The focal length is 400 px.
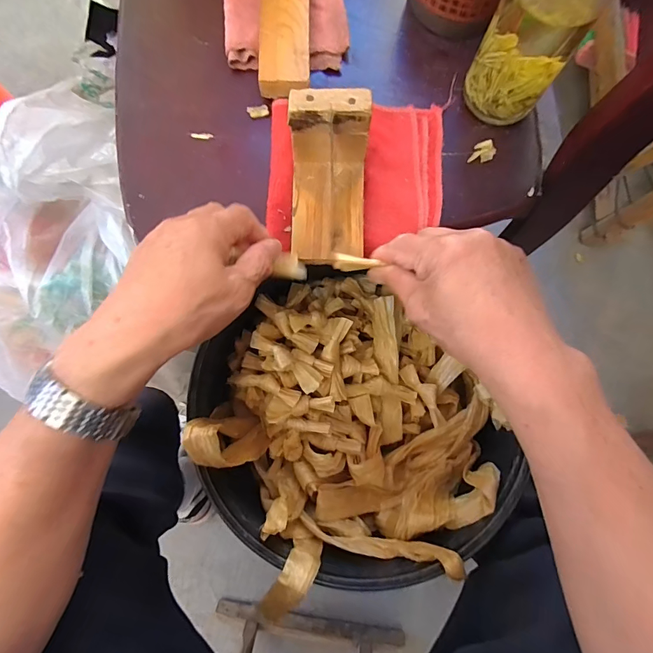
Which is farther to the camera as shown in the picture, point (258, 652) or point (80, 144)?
point (258, 652)

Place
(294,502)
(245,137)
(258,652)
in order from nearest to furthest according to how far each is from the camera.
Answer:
(245,137) → (294,502) → (258,652)

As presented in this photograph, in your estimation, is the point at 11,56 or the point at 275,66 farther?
the point at 11,56

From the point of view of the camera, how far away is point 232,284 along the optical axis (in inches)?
9.97

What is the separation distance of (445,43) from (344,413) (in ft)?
1.276

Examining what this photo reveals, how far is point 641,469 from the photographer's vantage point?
21.0 centimetres

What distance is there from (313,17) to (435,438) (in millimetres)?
454

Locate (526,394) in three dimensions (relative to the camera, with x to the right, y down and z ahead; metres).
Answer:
(0.110, 0.038, 0.221)

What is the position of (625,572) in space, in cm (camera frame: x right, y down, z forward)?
(14.9, 12.2, 20.1)

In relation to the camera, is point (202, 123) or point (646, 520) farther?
point (202, 123)

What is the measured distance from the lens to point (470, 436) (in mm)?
443

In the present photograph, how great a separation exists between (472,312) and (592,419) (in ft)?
0.273

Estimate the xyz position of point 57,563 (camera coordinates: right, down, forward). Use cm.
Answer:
(-14.5, 12.8, 21.8)

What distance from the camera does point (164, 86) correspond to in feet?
1.252

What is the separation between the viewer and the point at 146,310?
22.4 centimetres

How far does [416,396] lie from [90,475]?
1.048 feet

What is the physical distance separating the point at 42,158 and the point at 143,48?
145mm

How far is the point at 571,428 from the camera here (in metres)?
0.212

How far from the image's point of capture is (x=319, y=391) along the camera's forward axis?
1.393 feet

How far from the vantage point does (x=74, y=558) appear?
0.755 feet

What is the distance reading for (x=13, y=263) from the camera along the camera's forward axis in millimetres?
471

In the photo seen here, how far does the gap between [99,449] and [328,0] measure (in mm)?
447

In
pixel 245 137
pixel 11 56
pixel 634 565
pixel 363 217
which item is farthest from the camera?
pixel 11 56
